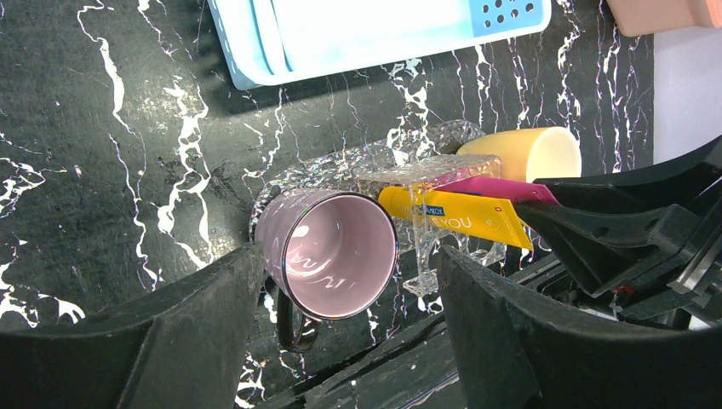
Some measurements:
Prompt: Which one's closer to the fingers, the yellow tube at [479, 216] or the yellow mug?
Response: Closer one's the yellow tube.

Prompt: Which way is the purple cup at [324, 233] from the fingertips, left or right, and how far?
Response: Should be 2.4cm to the left.

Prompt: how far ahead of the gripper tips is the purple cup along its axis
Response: That'd be 10.7cm.

